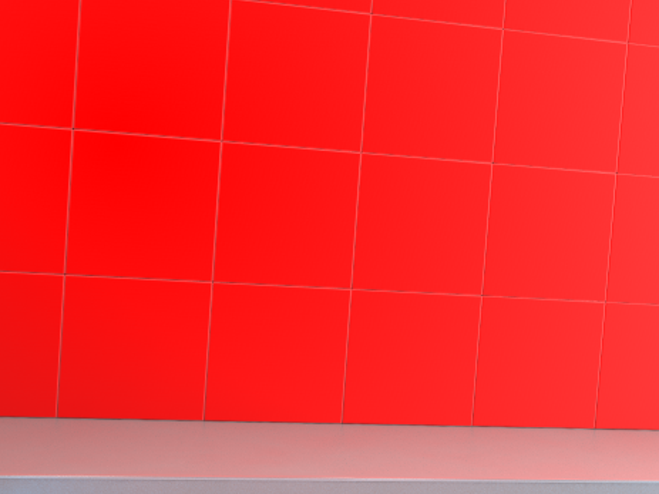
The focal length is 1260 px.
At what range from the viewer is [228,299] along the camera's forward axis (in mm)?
4572

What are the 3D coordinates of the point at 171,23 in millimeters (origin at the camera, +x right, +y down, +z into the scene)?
(-539, -772, 4464)

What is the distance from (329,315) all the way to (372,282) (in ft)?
0.65

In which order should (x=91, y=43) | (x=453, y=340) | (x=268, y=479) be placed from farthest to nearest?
(x=453, y=340) > (x=91, y=43) > (x=268, y=479)

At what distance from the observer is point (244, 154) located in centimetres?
454

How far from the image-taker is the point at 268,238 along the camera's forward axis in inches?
180

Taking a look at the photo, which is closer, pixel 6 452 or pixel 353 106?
pixel 6 452

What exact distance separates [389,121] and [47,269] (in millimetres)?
1300

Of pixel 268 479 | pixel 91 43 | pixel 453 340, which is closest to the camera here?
pixel 268 479

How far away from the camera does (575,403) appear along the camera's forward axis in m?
4.82

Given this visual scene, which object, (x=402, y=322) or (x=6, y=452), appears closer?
(x=6, y=452)

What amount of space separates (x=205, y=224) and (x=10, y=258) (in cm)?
66

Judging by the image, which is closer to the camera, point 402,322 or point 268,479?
point 268,479

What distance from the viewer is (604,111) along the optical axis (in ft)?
15.6

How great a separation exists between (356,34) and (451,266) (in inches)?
36.2

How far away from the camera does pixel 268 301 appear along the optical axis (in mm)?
4596

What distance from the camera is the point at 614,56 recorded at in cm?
473

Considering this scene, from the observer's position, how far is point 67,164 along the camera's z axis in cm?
445

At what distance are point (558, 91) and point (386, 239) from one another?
2.83 feet

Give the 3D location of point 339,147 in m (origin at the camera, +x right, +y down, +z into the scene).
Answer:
(0.04, -0.36, 4.59)

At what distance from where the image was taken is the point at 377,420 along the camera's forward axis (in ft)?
15.4

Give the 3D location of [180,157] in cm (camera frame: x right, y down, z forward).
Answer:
(-52, -31, 451)

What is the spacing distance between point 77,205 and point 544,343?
70.2 inches
